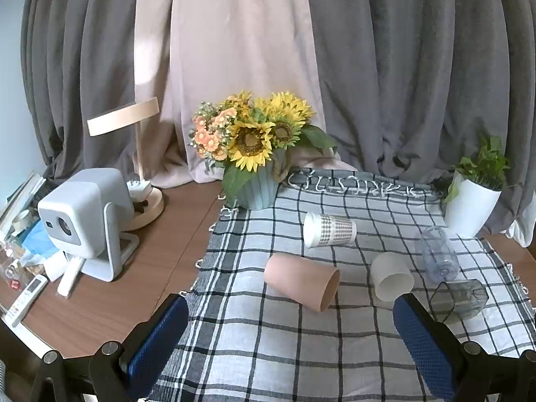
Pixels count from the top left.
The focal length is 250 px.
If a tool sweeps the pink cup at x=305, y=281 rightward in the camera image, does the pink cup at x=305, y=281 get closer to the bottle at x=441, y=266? yes
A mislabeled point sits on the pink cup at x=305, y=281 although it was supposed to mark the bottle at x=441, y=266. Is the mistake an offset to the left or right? left
